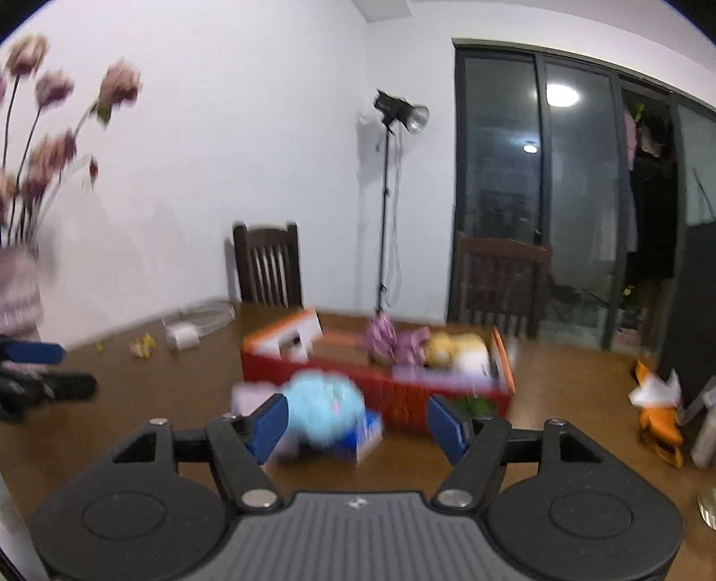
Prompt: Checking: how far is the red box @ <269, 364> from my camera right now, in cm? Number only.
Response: 38.6

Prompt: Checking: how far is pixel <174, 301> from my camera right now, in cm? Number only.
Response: 81.7

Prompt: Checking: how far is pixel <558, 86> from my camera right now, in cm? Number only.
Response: 146.6

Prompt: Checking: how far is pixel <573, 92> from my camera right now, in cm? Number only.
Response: 144.5

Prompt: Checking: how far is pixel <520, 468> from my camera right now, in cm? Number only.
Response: 28.1

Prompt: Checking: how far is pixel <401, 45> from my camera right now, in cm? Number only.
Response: 164.2

